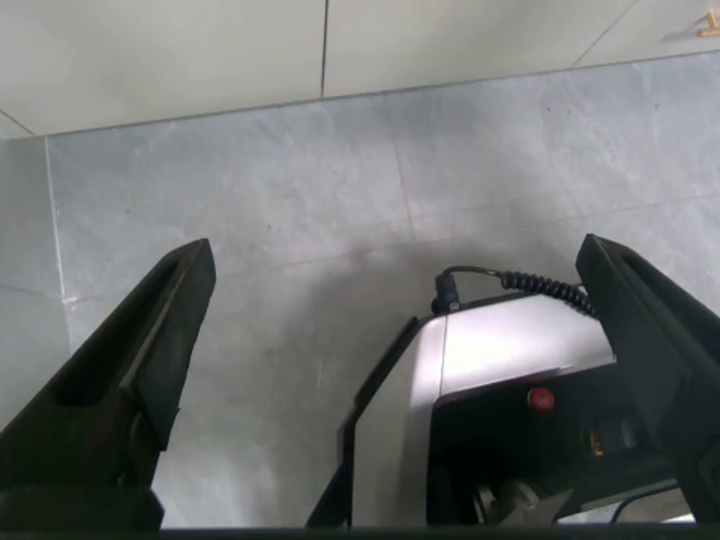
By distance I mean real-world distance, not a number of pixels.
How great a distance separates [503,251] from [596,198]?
201 millimetres

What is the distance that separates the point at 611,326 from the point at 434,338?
432 mm

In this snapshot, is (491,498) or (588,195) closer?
(491,498)

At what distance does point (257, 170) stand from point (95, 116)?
25.3cm

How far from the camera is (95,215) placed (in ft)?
2.57

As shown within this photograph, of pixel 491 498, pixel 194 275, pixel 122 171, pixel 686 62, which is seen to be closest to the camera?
pixel 194 275

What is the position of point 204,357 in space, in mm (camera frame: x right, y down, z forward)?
(-245, 139, 771)

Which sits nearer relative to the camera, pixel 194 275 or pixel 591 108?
pixel 194 275

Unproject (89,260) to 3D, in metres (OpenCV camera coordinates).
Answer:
(-0.429, -0.015, 0.774)

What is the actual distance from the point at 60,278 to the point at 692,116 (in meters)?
1.15

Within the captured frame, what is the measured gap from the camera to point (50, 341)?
0.71 metres

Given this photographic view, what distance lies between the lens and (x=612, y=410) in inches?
22.23

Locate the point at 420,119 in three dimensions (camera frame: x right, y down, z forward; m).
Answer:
(0.107, -0.264, 0.859)

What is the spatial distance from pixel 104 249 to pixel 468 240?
1.955 ft

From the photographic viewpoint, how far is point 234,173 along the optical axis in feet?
2.67

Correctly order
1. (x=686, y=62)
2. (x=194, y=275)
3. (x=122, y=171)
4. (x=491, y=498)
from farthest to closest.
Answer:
(x=686, y=62) → (x=122, y=171) → (x=491, y=498) → (x=194, y=275)

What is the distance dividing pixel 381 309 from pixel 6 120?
576mm

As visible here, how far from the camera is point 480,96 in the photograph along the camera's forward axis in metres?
0.88

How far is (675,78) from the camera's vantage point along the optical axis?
0.93 m

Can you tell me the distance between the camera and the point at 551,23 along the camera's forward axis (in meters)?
0.66

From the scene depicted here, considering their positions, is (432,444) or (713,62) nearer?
(432,444)

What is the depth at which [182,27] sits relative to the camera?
1.670ft

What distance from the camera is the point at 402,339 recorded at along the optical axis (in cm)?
57.3
